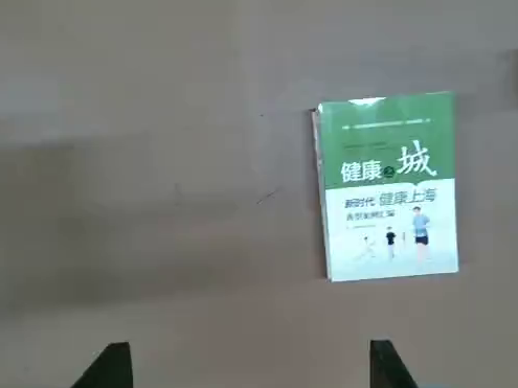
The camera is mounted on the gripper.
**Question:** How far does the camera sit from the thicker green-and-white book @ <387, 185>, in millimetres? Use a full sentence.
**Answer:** In this image, the depth of the thicker green-and-white book @ <387, 185> is roughly 534 millimetres.

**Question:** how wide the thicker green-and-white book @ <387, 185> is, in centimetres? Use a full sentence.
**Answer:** The estimated width of the thicker green-and-white book @ <387, 185> is 18.0 centimetres.

